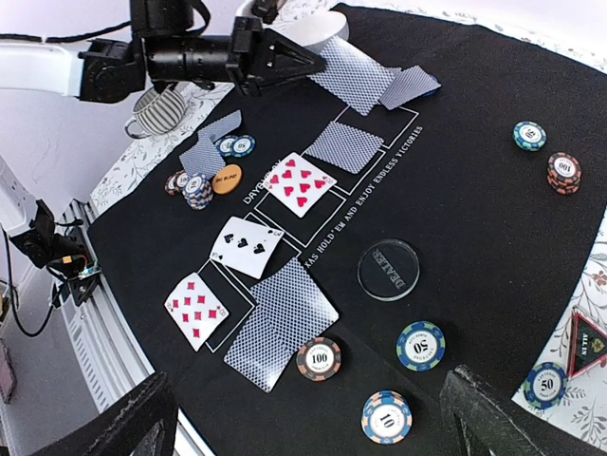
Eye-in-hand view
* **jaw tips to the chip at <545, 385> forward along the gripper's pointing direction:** 5.7 centimeters
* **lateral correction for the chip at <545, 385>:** Right
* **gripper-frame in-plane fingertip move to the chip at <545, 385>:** Right: 19.9 centimeters, then down: 11.5 centimeters
